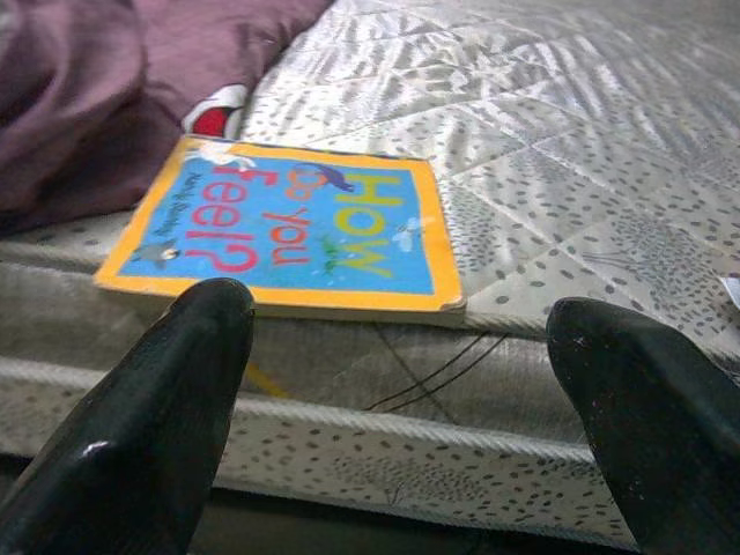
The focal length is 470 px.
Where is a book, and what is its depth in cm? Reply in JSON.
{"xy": [289, 226], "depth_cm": 28.8}
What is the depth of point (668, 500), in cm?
6.4
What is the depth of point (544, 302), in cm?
27.4
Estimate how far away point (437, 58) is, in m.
0.562
